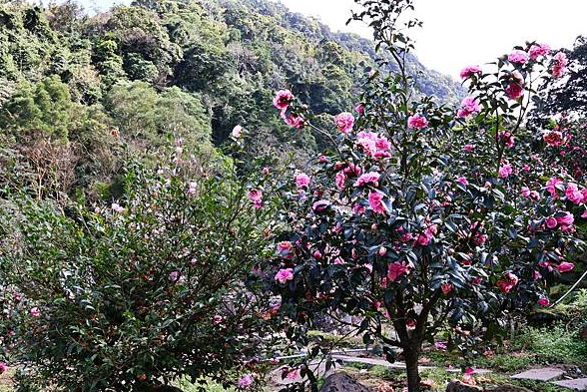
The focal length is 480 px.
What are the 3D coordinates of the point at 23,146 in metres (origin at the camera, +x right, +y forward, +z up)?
(-7.73, 13.72, 1.43)

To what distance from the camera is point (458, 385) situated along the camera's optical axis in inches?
111

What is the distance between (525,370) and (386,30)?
123 inches

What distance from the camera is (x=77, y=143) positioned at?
15.1m

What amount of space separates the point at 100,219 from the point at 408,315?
1668 mm

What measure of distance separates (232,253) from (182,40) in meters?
28.0

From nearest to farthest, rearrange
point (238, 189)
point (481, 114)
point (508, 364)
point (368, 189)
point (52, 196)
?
1. point (368, 189)
2. point (481, 114)
3. point (238, 189)
4. point (52, 196)
5. point (508, 364)

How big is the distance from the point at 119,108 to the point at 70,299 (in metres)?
17.1

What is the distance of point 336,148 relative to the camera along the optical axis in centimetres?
221

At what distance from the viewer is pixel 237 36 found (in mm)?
35469

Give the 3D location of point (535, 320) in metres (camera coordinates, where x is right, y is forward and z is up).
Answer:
(2.70, 5.35, -1.39)

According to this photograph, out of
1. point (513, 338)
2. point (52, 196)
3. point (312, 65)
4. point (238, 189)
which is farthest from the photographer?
point (312, 65)

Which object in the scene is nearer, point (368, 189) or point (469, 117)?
point (368, 189)

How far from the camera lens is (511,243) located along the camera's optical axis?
2.15 meters

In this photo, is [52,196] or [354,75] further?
[354,75]

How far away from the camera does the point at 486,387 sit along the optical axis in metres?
2.78

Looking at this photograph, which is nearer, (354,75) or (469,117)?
(469,117)

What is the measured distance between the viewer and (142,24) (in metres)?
25.6

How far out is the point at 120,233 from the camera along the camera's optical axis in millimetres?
2414

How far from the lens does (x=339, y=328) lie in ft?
18.7

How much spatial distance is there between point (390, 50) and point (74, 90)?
18334 millimetres

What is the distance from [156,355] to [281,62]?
34.7 meters

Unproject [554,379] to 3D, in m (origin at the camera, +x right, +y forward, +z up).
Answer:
(1.88, 3.46, -1.33)
